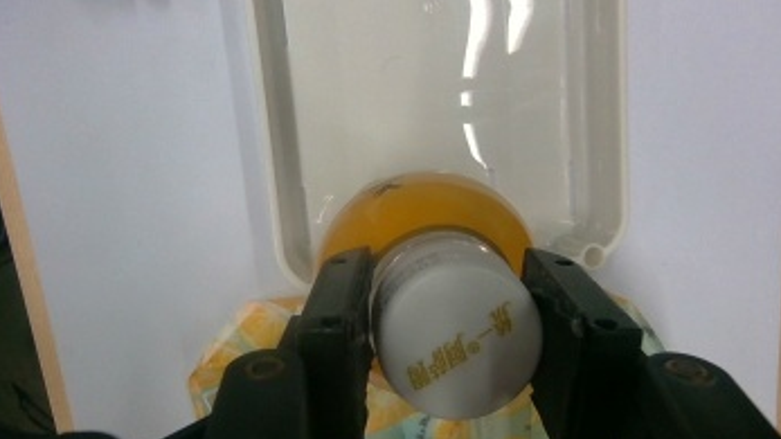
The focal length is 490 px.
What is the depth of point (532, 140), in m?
0.308
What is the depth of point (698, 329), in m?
0.354
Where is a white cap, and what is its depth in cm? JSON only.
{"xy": [455, 320], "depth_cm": 8.9}
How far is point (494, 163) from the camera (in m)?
0.307
